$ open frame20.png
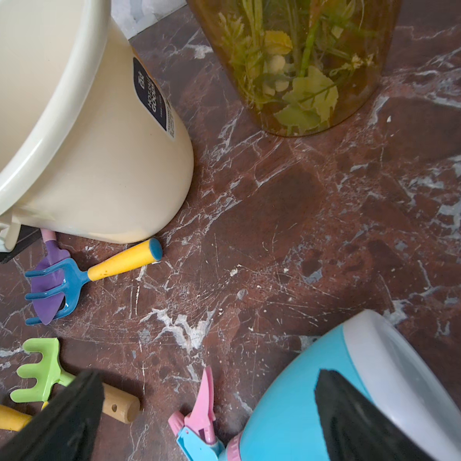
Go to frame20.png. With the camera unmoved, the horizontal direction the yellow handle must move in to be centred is right.
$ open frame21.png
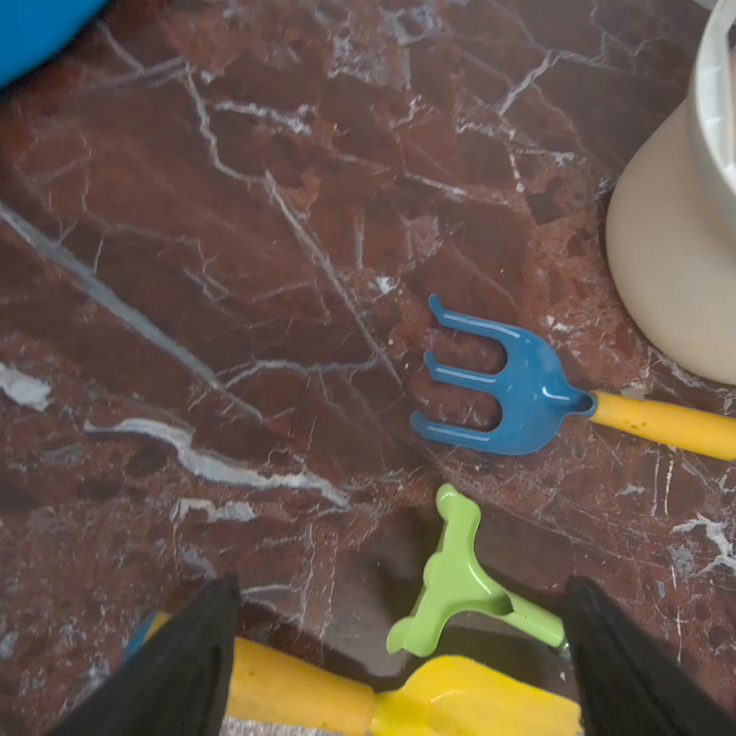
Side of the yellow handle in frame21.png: right.
